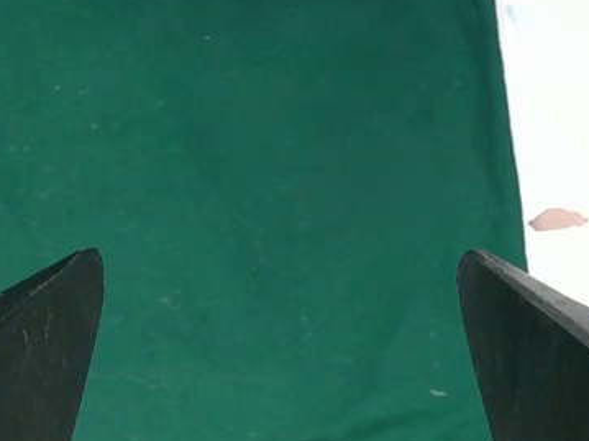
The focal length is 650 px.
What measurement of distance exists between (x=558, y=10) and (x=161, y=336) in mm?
205

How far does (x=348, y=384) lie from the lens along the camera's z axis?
30.4 centimetres

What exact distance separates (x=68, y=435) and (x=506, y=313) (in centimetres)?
8.7

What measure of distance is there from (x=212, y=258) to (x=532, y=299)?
16.4 centimetres

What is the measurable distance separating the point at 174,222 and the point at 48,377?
0.133 metres

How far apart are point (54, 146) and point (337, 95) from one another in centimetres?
10.2

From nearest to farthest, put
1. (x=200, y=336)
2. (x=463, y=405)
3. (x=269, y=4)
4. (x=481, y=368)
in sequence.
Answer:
(x=481, y=368) → (x=269, y=4) → (x=200, y=336) → (x=463, y=405)

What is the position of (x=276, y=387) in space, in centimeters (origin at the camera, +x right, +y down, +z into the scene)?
(-0.9, 7.8, 30.7)

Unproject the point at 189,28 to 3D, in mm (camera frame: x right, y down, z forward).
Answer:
(-32, -59, 196)

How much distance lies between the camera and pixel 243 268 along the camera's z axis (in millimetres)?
260

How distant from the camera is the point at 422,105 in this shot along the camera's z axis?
20.9 cm

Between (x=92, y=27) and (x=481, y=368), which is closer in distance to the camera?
(x=481, y=368)

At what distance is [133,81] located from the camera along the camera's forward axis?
8.22 inches

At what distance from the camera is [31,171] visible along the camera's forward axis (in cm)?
23.4

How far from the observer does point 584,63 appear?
7.83 inches

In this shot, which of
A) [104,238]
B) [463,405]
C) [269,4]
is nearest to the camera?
[269,4]

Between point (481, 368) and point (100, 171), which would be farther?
point (100, 171)

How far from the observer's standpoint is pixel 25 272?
0.267m

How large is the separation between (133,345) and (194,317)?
3.7cm

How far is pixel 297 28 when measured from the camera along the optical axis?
194 millimetres

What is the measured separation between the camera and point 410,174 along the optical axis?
0.745 ft

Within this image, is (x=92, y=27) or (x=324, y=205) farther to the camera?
(x=324, y=205)

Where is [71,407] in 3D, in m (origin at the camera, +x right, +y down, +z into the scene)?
(-0.044, 0.037, 0.128)
